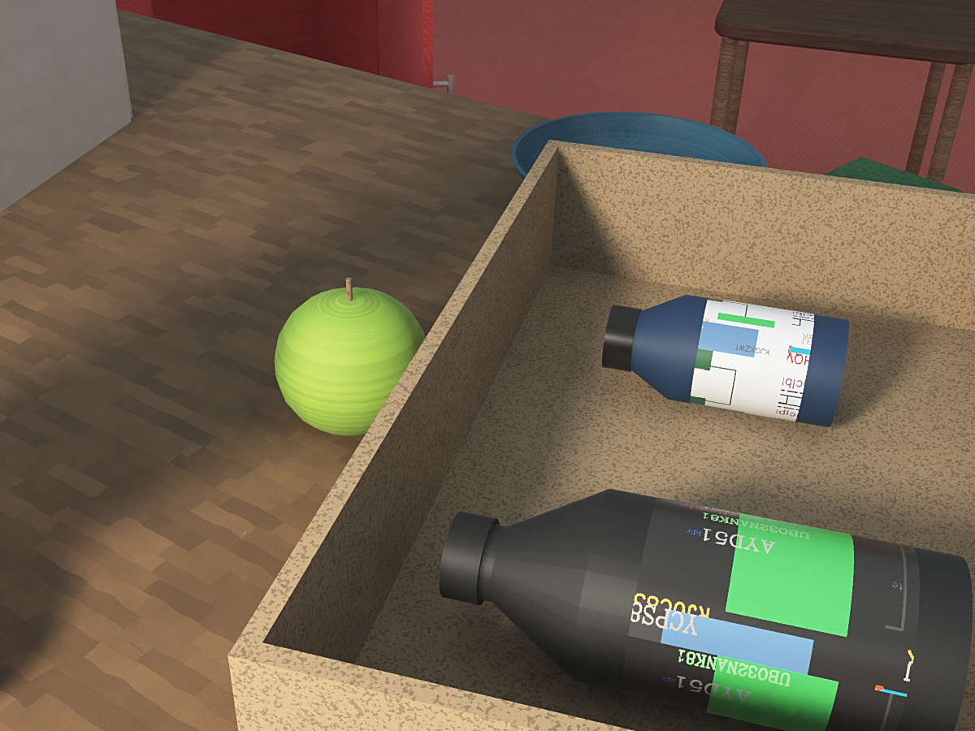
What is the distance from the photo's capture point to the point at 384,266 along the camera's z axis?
642 millimetres

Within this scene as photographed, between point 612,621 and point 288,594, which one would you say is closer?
point 288,594

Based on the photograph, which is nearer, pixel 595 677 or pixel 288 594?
pixel 288 594

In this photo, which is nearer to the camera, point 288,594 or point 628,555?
point 288,594

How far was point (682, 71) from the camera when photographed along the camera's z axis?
122.11 inches

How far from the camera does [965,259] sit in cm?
57.4

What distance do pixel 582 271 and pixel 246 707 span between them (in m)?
0.377

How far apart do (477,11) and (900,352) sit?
10.388 feet

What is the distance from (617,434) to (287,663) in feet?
0.794

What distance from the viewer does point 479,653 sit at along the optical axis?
1.304 feet

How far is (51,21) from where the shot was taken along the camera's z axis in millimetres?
706

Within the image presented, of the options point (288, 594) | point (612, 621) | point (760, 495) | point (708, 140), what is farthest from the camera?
point (708, 140)

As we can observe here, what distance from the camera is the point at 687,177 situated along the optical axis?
591 mm

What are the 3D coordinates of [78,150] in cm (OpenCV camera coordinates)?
(-27.2, -14.3, 75.6)

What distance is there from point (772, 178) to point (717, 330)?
122 mm

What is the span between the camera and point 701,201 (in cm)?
59.6

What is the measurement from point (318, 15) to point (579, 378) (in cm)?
156.0

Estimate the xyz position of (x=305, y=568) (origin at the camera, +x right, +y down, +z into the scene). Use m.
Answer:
(-0.053, 0.059, 0.328)

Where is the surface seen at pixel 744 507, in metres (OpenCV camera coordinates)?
(0.106, 0.058, 0.468)

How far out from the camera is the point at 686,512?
365 millimetres

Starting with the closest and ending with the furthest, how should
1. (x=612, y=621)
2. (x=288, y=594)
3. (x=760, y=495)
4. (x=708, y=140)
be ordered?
(x=288, y=594), (x=612, y=621), (x=760, y=495), (x=708, y=140)

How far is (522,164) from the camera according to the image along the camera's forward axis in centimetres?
70.4

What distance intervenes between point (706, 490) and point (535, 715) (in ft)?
0.689
